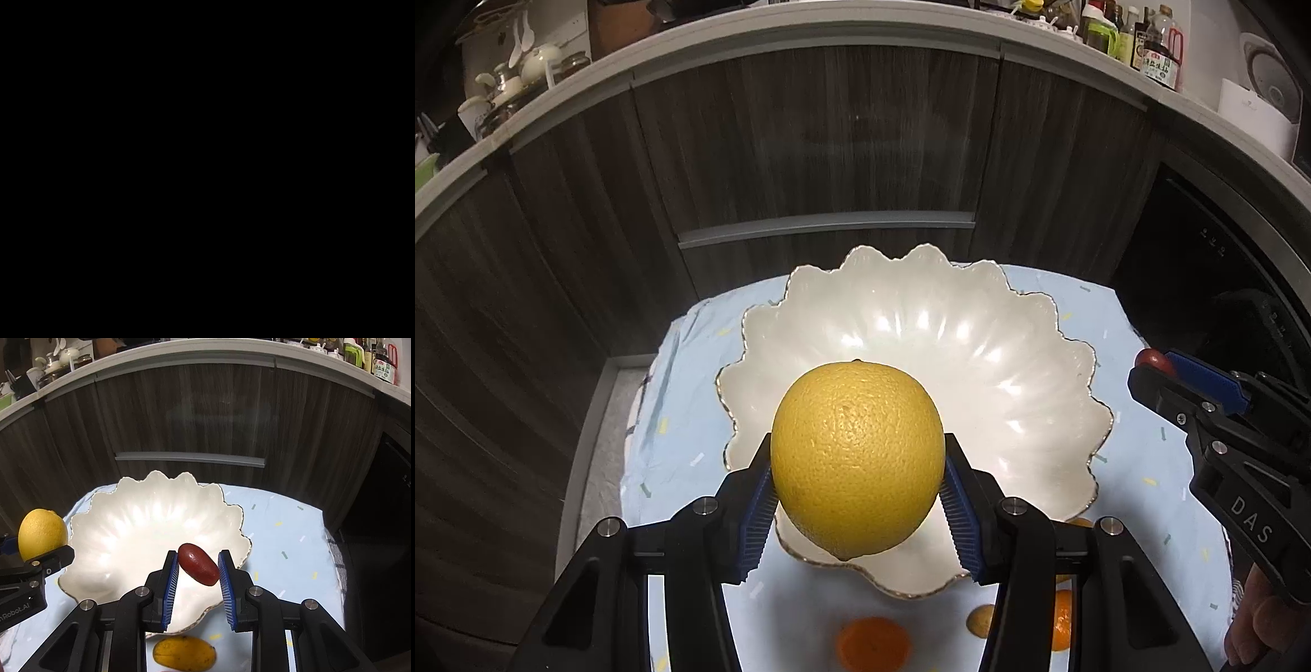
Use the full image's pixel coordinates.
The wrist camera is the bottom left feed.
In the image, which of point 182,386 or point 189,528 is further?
point 182,386

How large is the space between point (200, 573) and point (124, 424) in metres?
0.652

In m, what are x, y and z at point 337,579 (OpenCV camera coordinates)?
(0.211, 0.118, 0.226)

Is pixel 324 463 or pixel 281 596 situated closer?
pixel 281 596

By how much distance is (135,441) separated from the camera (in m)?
0.635

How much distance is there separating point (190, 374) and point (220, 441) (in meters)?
0.243

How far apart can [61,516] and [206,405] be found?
2.994ft

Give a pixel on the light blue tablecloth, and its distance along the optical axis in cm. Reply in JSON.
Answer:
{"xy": [286, 540], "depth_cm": 30.2}

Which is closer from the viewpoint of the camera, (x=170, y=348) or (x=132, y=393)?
(x=170, y=348)

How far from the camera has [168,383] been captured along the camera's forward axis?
473mm

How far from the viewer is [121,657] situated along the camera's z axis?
0.038 m

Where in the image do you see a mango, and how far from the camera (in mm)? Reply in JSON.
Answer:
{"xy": [184, 655], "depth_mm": 158}

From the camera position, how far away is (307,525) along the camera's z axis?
314mm

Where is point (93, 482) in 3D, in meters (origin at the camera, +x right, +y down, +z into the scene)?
(-0.568, -0.116, 0.824)

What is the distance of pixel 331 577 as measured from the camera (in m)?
0.232

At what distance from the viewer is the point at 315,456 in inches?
21.54

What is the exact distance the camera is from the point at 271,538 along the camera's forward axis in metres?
0.309

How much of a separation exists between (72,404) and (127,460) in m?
0.357

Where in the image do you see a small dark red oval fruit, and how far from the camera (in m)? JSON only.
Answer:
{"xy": [198, 568], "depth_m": 0.108}

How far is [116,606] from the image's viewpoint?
6.3 cm
